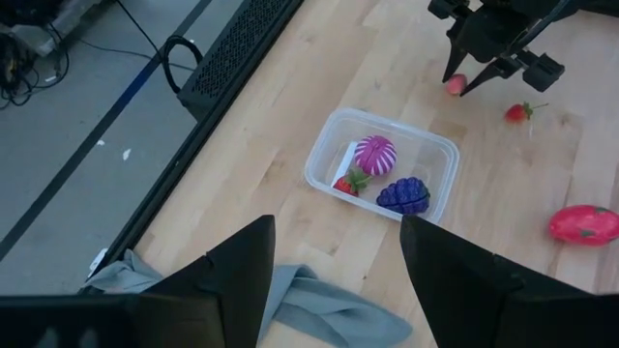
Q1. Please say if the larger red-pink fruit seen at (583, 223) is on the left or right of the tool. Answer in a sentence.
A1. Aligning the TCP with the larger red-pink fruit seen at (583, 223) requires a shift to the right.

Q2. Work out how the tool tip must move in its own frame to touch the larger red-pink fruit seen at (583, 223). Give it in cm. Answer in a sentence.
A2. The TCP reaches the larger red-pink fruit seen at (583, 223) after a tool-frame translation of 29.1 cm to the right, 11.1 cm down and 21.0 cm forward.

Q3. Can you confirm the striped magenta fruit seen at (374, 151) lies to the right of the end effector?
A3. yes

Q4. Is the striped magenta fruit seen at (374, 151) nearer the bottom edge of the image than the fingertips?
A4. No.

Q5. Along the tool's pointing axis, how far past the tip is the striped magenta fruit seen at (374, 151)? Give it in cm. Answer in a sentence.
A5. Counting only the direction the gripper points, the striped magenta fruit seen at (374, 151) is ahead of the jaw tips by 29.3 cm.

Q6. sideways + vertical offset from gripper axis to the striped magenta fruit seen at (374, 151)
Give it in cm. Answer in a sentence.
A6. The sideways and vertical offset from the gripper's axis to the striped magenta fruit seen at (374, 151) is 6.9 cm to the right and 5.1 cm down.

